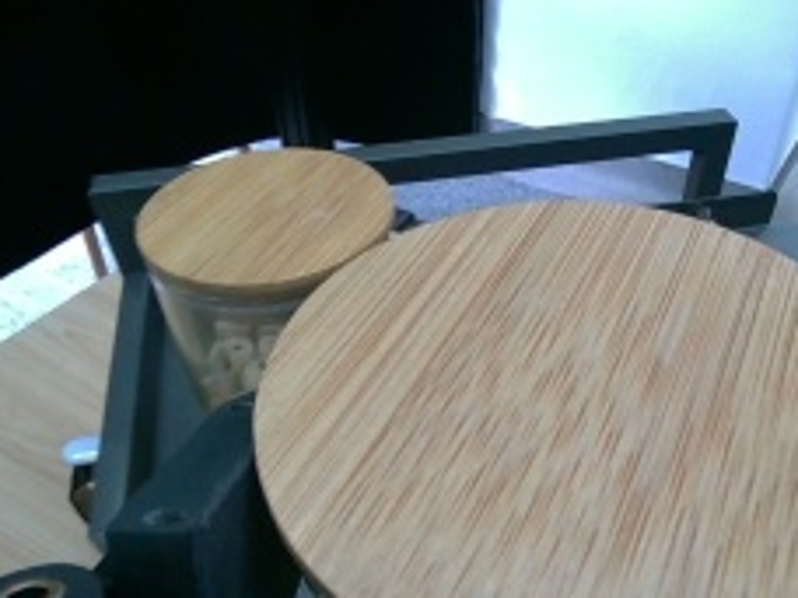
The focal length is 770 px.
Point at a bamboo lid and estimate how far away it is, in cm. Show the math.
Location: (264, 218)
Endpoints: (138, 222), (390, 222)
Span in pixels = 390 - 138 = 252 px
Actual span ≈ 6.2 cm
Depth = focal length * actual span / span in pixels = 770 * 6.2 / 252 = 18.9 cm
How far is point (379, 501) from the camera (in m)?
0.05
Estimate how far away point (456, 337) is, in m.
0.07
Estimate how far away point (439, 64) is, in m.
1.39
